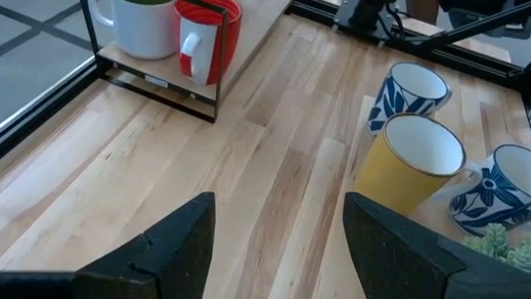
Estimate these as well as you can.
1. Suppose you tipped the photo onto its side so its top edge faced right. Which of the blue mug at (x=416, y=92) or the yellow mug at (x=430, y=159) would sit nearer the right edge? Format: JSON
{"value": "the blue mug"}
2. Which word, left or right, makes 'the yellow mug at (x=430, y=159) is not to the ___ of the gripper' false from the camera's view? Format: JSON
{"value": "right"}
